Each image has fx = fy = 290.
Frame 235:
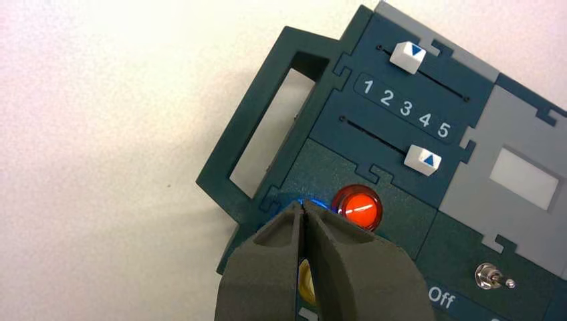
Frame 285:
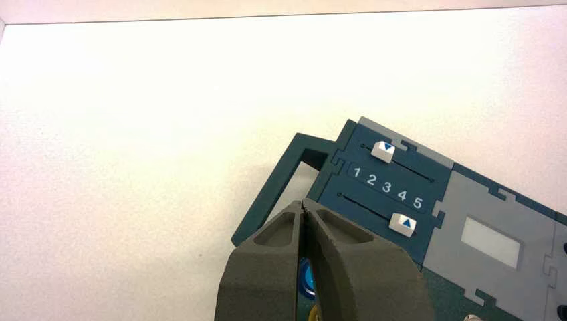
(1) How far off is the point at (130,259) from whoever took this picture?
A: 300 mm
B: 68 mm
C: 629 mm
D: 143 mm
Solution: A: 300 mm
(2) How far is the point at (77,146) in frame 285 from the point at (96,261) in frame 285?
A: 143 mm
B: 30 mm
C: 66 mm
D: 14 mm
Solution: A: 143 mm
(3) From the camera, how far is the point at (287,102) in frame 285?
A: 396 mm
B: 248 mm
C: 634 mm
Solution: A: 396 mm
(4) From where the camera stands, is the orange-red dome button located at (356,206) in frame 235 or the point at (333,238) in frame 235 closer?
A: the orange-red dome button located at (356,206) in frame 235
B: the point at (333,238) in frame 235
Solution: B: the point at (333,238) in frame 235
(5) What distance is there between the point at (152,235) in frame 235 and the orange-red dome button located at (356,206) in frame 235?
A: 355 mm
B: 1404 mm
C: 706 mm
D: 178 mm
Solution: D: 178 mm
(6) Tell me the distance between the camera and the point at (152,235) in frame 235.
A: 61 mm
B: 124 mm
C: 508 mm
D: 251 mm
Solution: D: 251 mm
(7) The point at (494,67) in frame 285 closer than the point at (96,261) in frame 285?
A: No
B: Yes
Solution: A: No
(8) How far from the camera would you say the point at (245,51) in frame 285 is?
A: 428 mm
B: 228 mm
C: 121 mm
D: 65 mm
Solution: A: 428 mm
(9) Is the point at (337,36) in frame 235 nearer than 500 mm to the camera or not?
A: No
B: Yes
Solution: B: Yes
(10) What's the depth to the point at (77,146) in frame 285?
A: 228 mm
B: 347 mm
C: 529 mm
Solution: B: 347 mm
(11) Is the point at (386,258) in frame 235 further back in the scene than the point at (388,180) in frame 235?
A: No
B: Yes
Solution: A: No
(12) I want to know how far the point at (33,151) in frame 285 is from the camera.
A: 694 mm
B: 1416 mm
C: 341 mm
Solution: C: 341 mm
